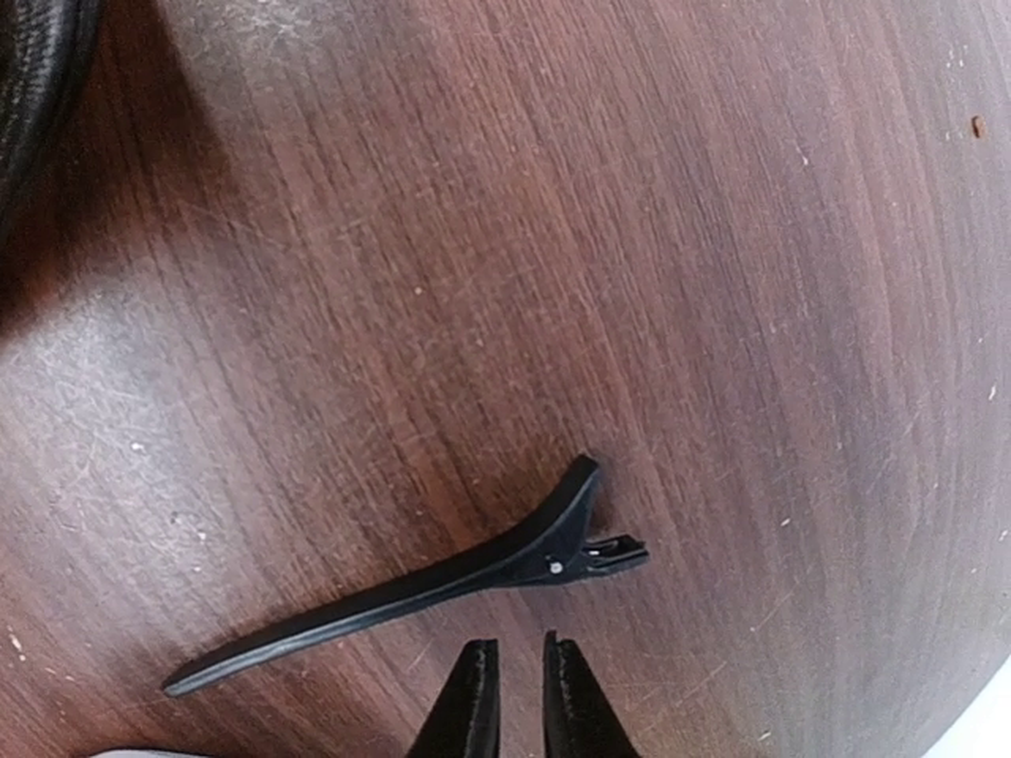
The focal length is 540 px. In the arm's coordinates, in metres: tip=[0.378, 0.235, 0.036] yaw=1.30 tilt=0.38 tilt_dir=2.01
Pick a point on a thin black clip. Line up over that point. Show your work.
Thin black clip: pixel (545, 551)
Spot straight below the gripper: (490, 599)
Offset right in the image ≈ 0.012 m
Offset up in the image ≈ 0.013 m
Image right, in the arm's axes = (cos(yaw), sin(yaw)) = (cos(1.30), sin(1.30)) = (0.267, 0.964)
Image up, in the arm's axes = (-sin(yaw), cos(yaw)) = (-0.964, 0.267)
Move = offset right × image right + offset up × image up = 0.012 × (0.267, 0.964) + 0.013 × (-0.964, 0.267) = (-0.009, 0.015) m
Target = tip + move = (0.378, 0.235) + (-0.009, 0.015) = (0.369, 0.250) m
Length of the move = √((-0.009)² + 0.015²) = 0.017 m
Already lined up (within 0.02 m)? 0.017 < 0.02, so yes
